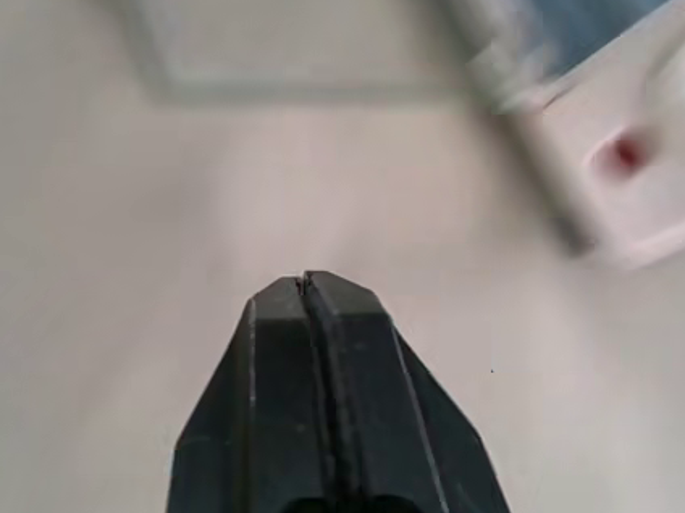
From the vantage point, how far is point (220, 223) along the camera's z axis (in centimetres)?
16.8

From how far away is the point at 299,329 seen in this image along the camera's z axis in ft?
0.243

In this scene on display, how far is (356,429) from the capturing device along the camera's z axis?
0.062 m

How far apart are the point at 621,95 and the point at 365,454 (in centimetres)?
19.4

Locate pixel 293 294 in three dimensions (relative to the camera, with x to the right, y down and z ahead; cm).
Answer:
(-0.7, 0.5, 8.5)

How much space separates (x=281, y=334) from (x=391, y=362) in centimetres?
1.3

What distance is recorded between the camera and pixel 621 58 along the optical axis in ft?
0.708

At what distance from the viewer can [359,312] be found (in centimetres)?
7.6

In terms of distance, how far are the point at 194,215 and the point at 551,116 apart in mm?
137

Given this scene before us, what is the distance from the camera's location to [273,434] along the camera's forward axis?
0.200ft

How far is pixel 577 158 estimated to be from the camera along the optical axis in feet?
0.754

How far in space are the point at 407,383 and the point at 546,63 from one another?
0.631ft

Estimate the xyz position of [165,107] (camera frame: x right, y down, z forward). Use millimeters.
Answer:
(-50, -42, 175)

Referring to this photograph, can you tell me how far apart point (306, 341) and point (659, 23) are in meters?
0.188

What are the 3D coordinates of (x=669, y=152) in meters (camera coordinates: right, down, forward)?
(0.102, -0.033, 0.209)

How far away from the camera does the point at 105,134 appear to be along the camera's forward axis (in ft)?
0.522

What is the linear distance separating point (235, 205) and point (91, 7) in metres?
0.072

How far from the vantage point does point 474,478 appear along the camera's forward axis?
2.48 inches
